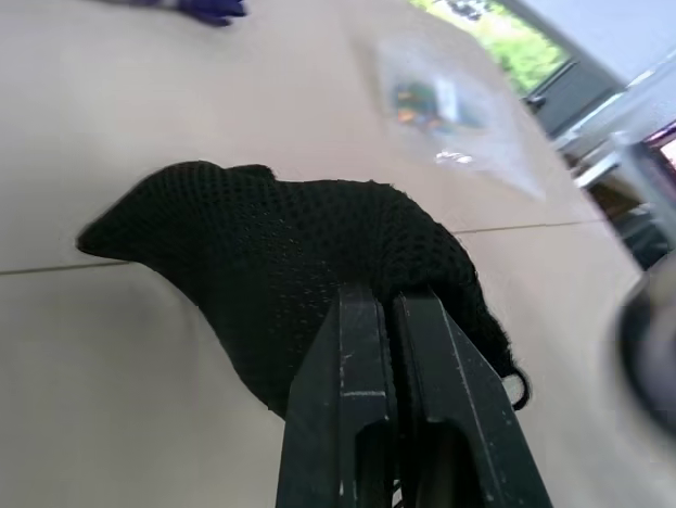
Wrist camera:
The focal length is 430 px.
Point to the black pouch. (x=306, y=266)
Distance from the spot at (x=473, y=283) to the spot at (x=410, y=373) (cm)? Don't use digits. four centimetres
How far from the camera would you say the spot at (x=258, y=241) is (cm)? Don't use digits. twelve centimetres
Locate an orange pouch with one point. not in frame
